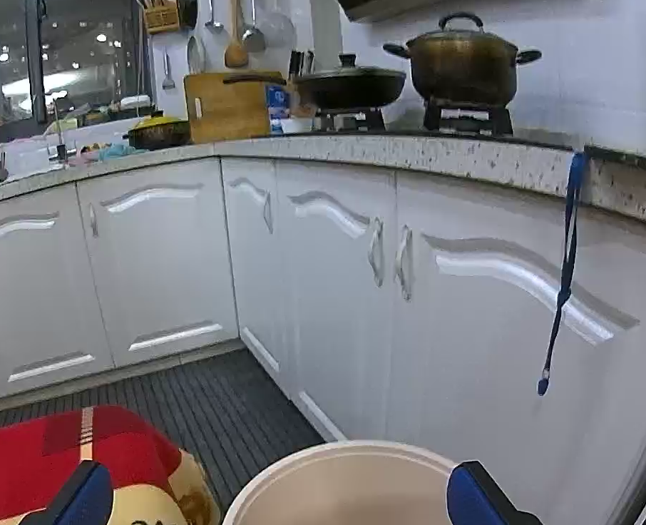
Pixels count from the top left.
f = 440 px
### Quick one: the blue lanyard located at (567, 269) or the cream plastic bin located at (341, 511), which is farther out from the camera? Answer in a sentence.
The cream plastic bin is further.

### Which has the larger depth value, the surface at (634, 491) or the surface at (114, 345)? Answer in a sentence.
The surface at (114, 345) is further away.

### The surface at (247, 361) — depth? Answer in a sentence.
I'd say 151.5 cm.

### Say the depth of the surface at (357, 274). Tell me briefly.
Depth: 76.8 cm.

### distance camera the surface at (267, 8)
Answer in a sentence.
That's 160.5 cm.

